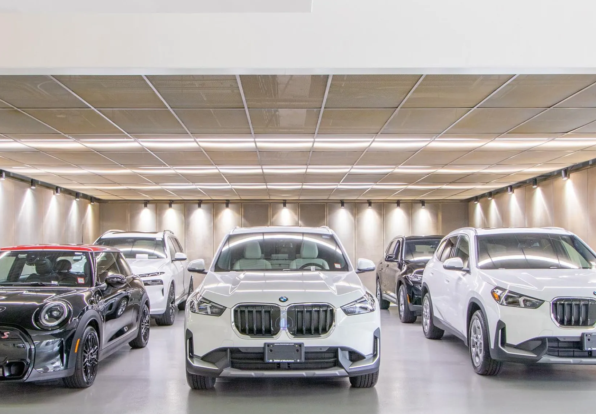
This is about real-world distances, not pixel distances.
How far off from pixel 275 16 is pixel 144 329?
4812 millimetres

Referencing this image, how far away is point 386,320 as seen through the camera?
10376mm

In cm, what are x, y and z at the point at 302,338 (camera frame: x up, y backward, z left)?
(-117, -447, -4)

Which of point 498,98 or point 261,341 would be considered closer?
point 261,341

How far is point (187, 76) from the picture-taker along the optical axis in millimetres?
4892

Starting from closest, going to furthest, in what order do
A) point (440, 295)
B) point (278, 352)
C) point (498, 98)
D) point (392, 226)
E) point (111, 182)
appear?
point (278, 352)
point (498, 98)
point (440, 295)
point (111, 182)
point (392, 226)

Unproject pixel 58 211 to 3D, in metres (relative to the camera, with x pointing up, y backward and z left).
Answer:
(-0.15, -13.42, 6.28)

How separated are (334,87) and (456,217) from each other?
13.3m

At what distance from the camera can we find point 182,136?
761cm

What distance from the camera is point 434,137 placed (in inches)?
305

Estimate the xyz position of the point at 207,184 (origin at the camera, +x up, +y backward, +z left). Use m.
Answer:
(0.54, -13.17, 2.31)

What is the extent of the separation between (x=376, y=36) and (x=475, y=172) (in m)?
7.46

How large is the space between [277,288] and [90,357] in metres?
2.18

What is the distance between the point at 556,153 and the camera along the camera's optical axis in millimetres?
8980

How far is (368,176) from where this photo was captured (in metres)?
11.8

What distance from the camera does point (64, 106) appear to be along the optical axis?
19.4 ft

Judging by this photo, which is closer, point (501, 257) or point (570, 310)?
point (570, 310)

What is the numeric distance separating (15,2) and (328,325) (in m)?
3.44

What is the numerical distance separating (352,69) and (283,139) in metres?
3.31

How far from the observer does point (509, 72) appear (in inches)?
189

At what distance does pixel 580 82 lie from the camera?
16.7 feet

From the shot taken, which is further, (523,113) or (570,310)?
(523,113)

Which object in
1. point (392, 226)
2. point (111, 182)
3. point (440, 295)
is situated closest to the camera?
point (440, 295)
